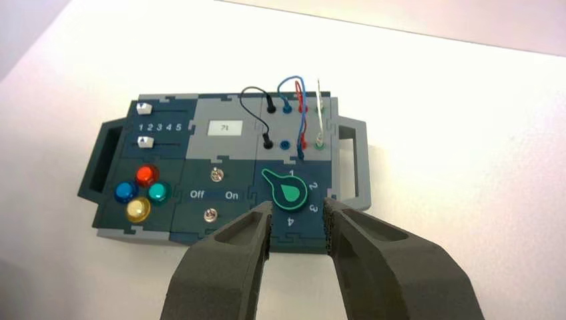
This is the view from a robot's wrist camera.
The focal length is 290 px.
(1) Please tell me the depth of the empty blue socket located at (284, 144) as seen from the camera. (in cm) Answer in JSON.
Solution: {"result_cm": 38.3}
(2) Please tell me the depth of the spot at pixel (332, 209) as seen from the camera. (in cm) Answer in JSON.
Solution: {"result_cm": 12.1}
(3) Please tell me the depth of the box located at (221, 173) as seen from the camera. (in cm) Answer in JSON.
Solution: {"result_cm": 37.5}
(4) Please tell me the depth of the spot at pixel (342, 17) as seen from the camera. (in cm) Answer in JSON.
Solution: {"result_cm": 53.4}
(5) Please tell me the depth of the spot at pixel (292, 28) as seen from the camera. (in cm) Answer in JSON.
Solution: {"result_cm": 54.6}
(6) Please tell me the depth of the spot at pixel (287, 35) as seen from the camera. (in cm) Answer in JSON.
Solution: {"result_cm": 53.8}
